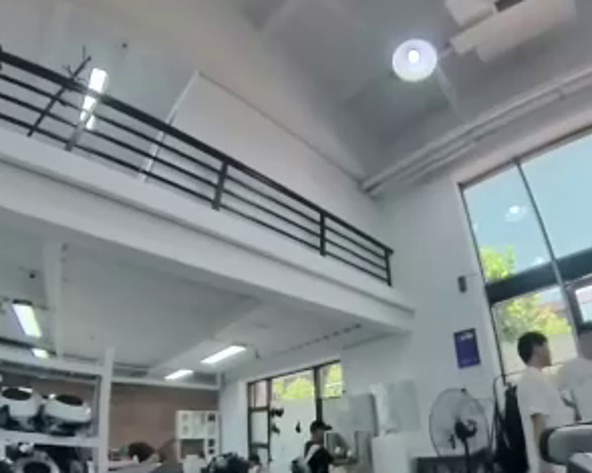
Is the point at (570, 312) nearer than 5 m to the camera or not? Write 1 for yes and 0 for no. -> 1
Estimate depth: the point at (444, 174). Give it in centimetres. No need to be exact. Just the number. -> 450
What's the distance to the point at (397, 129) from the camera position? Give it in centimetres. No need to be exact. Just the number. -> 515
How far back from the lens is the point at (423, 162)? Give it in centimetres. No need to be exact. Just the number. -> 445
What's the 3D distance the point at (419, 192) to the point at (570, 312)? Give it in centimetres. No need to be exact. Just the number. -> 297
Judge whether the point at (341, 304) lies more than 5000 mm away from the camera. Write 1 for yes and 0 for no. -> 0
